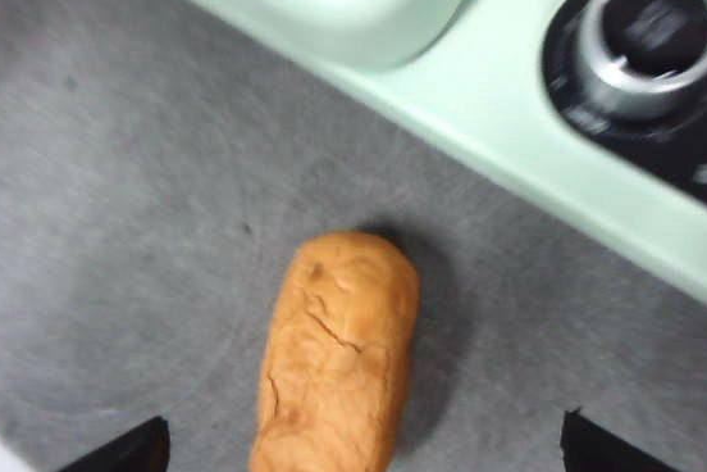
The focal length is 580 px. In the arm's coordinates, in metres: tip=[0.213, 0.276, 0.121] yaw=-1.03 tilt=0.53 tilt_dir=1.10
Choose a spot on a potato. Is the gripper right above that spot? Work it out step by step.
Potato: pixel (336, 364)
Spot straight below the gripper: (444, 393)
Offset right in the image ≈ -0.026 m
Offset up in the image ≈ 0.012 m
Image right, in the arm's axes = (cos(yaw), sin(yaw)) = (cos(-1.03), sin(-1.03)) = (0.515, -0.857)
Image up, in the arm's axes = (-sin(yaw), cos(yaw)) = (0.857, 0.515)
Move = offset right × image right + offset up × image up = -0.026 × (0.515, -0.857) + 0.012 × (0.857, 0.515) = (-0.003, 0.028) m
Goal = tip + move = (0.213, 0.276) + (-0.003, 0.028) = (0.210, 0.304) m
Length of the move = √((-0.003)² + 0.028²) = 0.028 m
Lined up (within 0.02 m)? 0.028 ≥ 0.02, so no
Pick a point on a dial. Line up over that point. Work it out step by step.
Dial: pixel (646, 41)
Spot straight below the gripper: (444, 393)
Offset right in the image ≈ 0.059 m
Offset up in the image ≈ 0.091 m
Image right, in the arm's axes = (cos(yaw), sin(yaw)) = (cos(-1.03), sin(-1.03)) = (0.515, -0.857)
Image up, in the arm's axes = (-sin(yaw), cos(yaw)) = (0.857, 0.515)
Move = offset right × image right + offset up × image up = 0.059 × (0.515, -0.857) + 0.091 × (0.857, 0.515) = (0.108, -0.004) m
Goal = tip + move = (0.213, 0.276) + (0.108, -0.004) = (0.321, 0.272) m
Length of the move = √(0.108² + (-0.004)²) = 0.108 m
Lined up already (within 0.02 m)? 0.108 ≥ 0.02, so no
